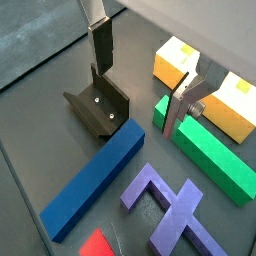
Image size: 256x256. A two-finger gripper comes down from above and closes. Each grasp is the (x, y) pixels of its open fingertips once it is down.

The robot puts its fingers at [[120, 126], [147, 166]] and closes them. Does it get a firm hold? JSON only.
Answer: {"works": false, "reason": "off_balance"}

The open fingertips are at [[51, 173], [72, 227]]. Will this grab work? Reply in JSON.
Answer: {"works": false, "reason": "off_balance"}

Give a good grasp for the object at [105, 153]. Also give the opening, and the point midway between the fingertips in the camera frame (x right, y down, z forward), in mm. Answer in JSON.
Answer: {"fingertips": [[89, 155], [114, 199]], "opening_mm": 82, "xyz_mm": [-45, 67, 288]}

